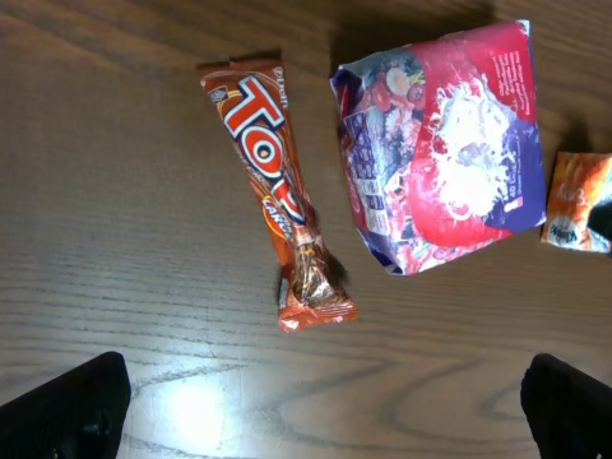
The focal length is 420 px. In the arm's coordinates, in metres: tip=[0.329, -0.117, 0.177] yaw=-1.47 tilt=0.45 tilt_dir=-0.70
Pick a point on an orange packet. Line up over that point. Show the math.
Orange packet: at (587, 198)
Going straight down, the gripper lands at: (230, 240)
Offset right in the image ≈ 0.260 m
Offset up in the image ≈ 0.028 m
Image right, in the arm's axes = (cos(yaw), sin(yaw)) = (cos(-1.47), sin(-1.47)) = (0.101, -0.995)
Image up, in the arm's axes = (-sin(yaw), cos(yaw)) = (0.995, 0.101)
Move = offset right × image right + offset up × image up = 0.260 × (0.101, -0.995) + 0.028 × (0.995, 0.101) = (0.054, -0.256) m
New position = tip + move = (0.329, -0.117) + (0.054, -0.256) = (0.383, -0.373) m
Length of the move = √(0.054² + (-0.256)²) = 0.262 m
Lined up already (within 0.02 m)? 0.262 ≥ 0.02, so no
